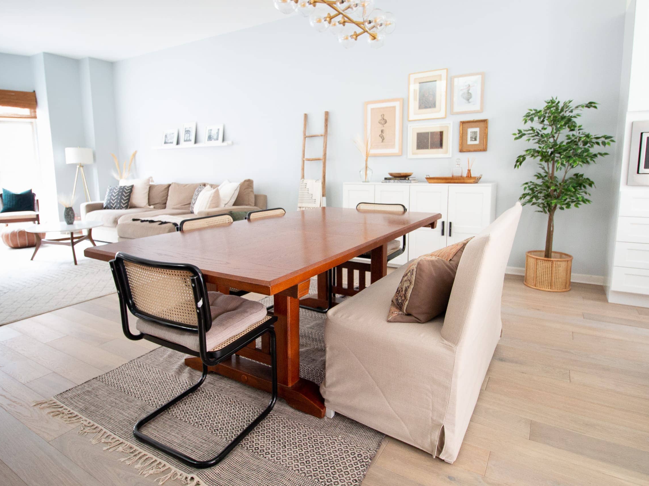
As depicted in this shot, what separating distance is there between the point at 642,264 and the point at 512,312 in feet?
3.12

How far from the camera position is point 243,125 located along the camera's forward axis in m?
5.18

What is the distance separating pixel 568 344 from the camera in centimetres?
231

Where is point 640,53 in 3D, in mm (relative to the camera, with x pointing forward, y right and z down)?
(2688, 2077, -1249)

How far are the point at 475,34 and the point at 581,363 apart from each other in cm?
292

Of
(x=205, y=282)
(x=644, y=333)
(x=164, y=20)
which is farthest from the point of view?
(x=164, y=20)

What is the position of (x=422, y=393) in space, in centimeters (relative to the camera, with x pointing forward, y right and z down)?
(138, 33, 52)

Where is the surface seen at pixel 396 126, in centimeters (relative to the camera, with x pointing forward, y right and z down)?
(409, 73, -120)

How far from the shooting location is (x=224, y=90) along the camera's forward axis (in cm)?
528

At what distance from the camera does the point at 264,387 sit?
177cm

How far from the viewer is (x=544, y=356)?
2.17m

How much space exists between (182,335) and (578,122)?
138 inches

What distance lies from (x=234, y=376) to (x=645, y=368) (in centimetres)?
205

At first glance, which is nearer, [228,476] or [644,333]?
[228,476]

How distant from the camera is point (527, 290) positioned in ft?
10.8

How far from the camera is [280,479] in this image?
4.30 ft

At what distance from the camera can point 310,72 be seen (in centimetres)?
452

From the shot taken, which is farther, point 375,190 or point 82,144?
point 82,144

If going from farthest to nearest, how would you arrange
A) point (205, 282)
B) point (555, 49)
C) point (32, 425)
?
point (555, 49), point (32, 425), point (205, 282)

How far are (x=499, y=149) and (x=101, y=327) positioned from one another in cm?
355

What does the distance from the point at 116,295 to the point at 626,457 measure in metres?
3.34

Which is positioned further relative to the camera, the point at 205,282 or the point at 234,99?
the point at 234,99

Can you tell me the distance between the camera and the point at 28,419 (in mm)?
1604
